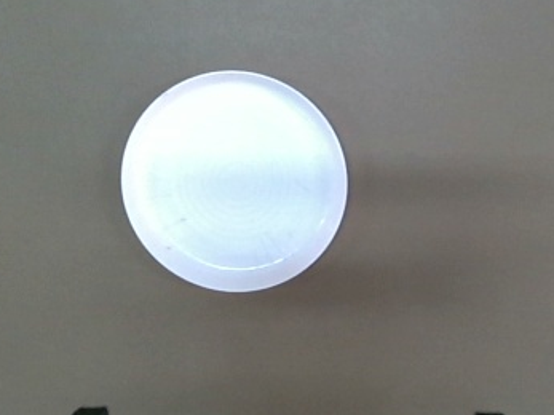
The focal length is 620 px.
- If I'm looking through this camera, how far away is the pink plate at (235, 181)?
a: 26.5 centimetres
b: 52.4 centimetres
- b
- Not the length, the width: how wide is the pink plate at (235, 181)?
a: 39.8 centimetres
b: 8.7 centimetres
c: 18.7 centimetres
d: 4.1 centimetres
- c
